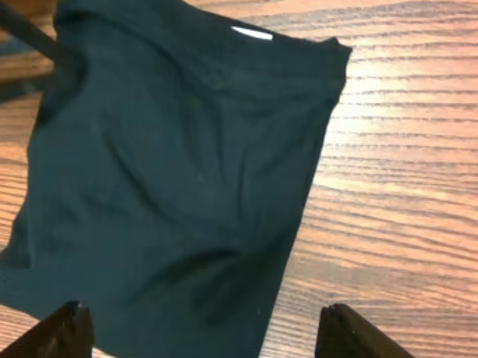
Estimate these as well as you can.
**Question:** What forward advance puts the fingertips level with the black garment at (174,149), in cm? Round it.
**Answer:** 21

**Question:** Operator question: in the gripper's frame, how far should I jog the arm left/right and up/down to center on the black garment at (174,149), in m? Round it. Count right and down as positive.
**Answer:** (-0.02, 0.05)

